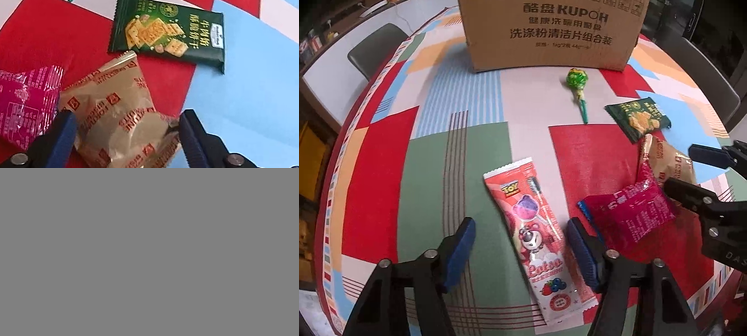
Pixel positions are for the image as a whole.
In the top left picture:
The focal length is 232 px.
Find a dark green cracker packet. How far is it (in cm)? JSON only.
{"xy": [167, 30], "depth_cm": 16.3}
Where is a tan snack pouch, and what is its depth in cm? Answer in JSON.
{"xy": [124, 132], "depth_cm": 10.7}
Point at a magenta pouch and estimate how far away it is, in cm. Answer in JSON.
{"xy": [17, 102], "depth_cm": 11.0}
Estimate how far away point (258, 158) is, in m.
0.137
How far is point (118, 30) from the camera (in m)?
0.168
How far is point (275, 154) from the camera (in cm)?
13.9
